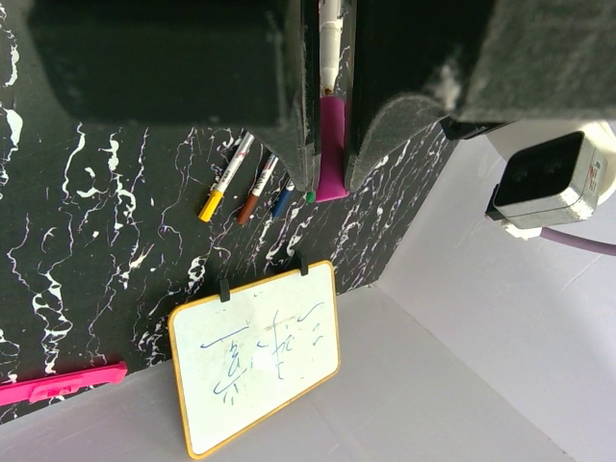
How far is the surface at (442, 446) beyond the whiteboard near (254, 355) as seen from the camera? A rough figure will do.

approximately 113 millimetres

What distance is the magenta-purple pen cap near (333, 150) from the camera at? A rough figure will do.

approximately 133 millimetres

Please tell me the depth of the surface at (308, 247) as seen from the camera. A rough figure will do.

approximately 641 millimetres

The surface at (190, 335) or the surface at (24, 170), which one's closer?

the surface at (24, 170)

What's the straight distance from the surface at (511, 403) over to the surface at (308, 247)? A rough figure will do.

approximately 583 millimetres

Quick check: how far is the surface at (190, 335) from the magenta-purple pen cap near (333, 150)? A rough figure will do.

approximately 411 millimetres

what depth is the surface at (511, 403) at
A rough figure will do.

approximately 808 millimetres

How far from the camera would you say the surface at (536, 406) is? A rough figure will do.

approximately 774 millimetres

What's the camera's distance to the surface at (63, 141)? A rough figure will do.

approximately 289 millimetres

